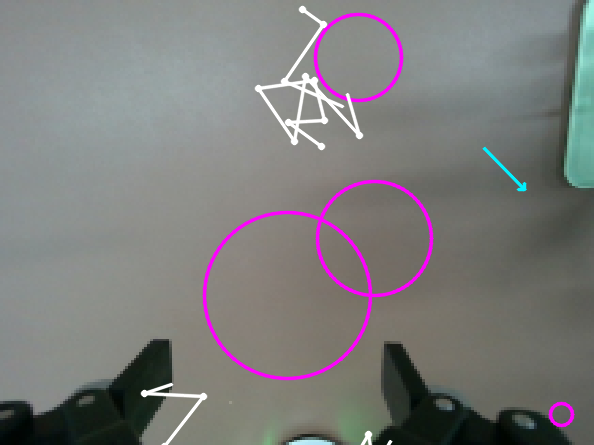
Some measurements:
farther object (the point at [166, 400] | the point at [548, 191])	point at [166, 400]
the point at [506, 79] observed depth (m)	0.479
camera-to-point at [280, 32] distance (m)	0.456
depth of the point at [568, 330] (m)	0.611
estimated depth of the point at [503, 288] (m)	0.583
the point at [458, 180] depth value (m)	0.523
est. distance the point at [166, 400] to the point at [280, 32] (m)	0.630
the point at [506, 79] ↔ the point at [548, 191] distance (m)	0.181
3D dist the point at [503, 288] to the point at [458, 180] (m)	0.205
